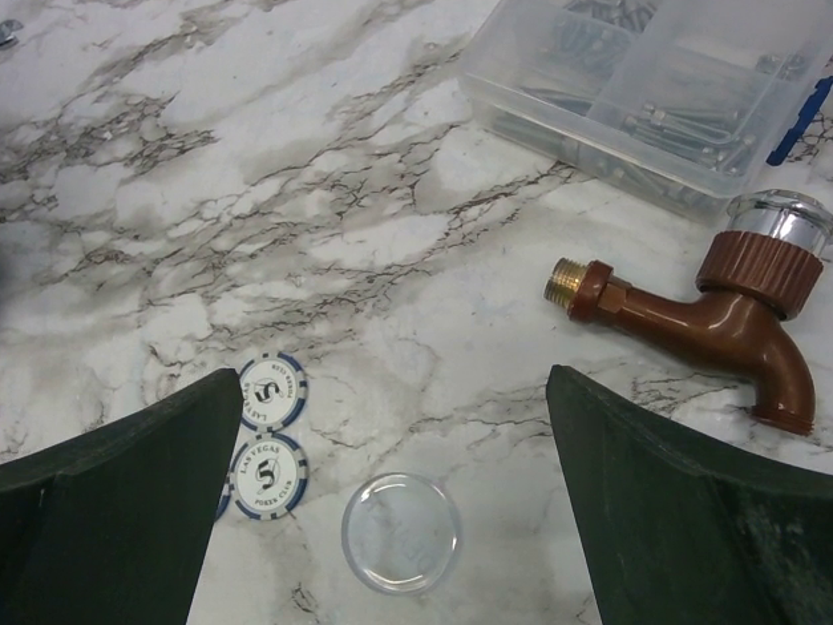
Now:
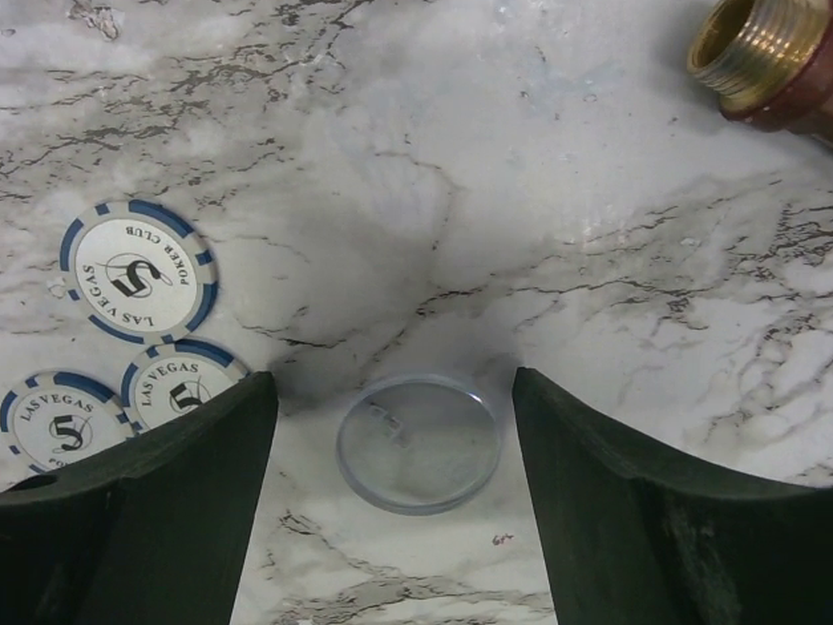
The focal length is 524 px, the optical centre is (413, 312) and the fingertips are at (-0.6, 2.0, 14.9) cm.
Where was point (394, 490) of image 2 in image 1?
[376, 572]
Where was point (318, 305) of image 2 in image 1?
[354, 419]
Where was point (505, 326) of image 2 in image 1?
[462, 444]
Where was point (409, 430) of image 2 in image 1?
[394, 516]
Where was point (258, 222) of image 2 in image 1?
[334, 369]
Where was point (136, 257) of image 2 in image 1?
[271, 380]
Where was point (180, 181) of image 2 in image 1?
[304, 346]
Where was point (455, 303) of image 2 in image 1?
[432, 426]
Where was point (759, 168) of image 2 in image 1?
[610, 355]
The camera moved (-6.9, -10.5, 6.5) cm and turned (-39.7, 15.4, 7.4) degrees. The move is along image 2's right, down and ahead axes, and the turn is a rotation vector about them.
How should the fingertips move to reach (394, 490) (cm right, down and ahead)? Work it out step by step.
Match in image 1: (376, 572)
Lens distortion: small
Without the rotation = (376, 572) rotated by (39.7, -15.4, -7.4) degrees = (242, 202)
Parallax in y = 202 - 490 = -288 px
Pixels from centre = 202 - 312 = -110 px
Depth = (focal length · move down - pixels from centre · move ahead) / parallax = (524 · (-10.5) - (-110) · 6.5) / (-288) = (-5502 - (-715)) / (-288) = -4787 / (-288) = 16.6 cm
Right of the camera = (x - centre x) · depth / focal length = (394 - 413) · 16.6 / 524 = -0.6 cm
Down from the camera = (y - centre y) · depth / focal length = (490 - 312) · 16.6 / 524 = 5.6 cm
From the fingertips = (right, down, depth) - fingertips = (-0.6, 5.6, 16.6) - (-0.6, 2.0, 14.9) = (0.0, 3.6, 1.7) cm
Is that point where the fingertips would close? no
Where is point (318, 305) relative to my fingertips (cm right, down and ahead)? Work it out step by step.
Match in image 1: (354, 419)
Lens distortion: small
Without the rotation = (354, 419) rotated by (39.7, -15.4, -7.4) degrees = (172, 43)
Parallax in y = 43 - 305 = -262 px
Pixels from centre = 43 - 312 = -269 px
Depth = (focal length · move down - pixels from centre · move ahead) / parallax = (524 · (-10.5) - (-269) · 6.5) / (-262) = (-5502 - (-1748.5)) / (-262) = -3753.5 / (-262) = 14.3 cm
Right of the camera = (x - centre x) · depth / focal length = (318 - 413) · 14.3 / 524 = -2.6 cm
Down from the camera = (y - centre y) · depth / focal length = (305 - 312) · 14.3 / 524 = -0.2 cm
From the fingertips = (right, down, depth) - fingertips = (-2.6, -0.2, 14.3) - (-0.6, 2.0, 14.9) = (-2.0, -2.2, -0.6) cm
Is that point where the fingertips would close? no
